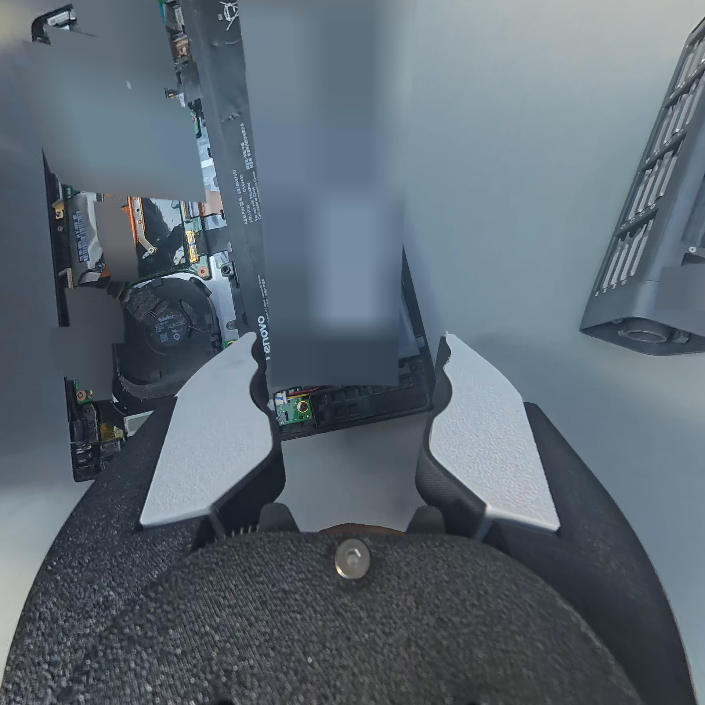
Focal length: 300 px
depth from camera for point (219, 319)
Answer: Approx. 0.174 m
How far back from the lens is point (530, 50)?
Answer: Approx. 0.173 m
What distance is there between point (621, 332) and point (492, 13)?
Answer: Approx. 0.203 m
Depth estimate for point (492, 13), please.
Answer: Approx. 0.178 m
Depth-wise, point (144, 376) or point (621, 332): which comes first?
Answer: Point (621, 332)
